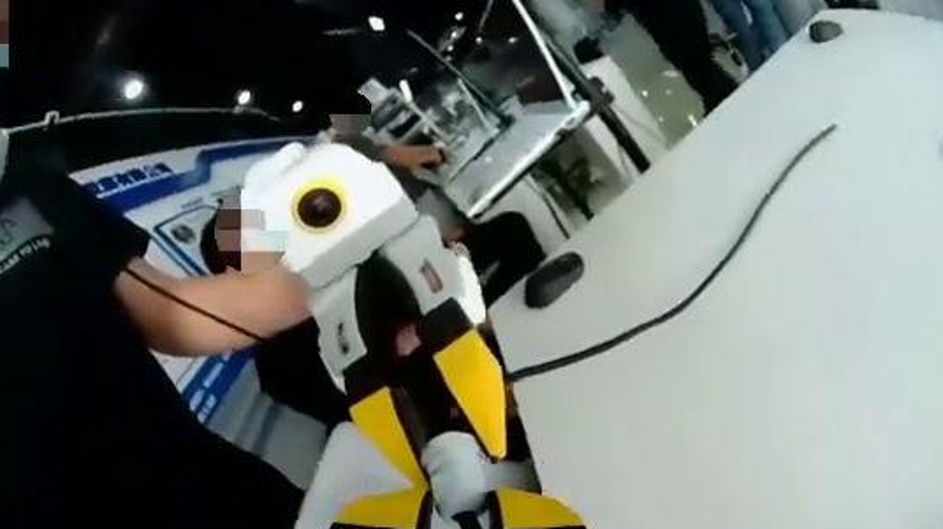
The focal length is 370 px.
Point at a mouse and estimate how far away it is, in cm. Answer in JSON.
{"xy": [560, 273], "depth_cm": 47.4}
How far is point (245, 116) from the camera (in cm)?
278.0
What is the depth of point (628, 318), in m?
0.360
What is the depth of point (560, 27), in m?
3.597
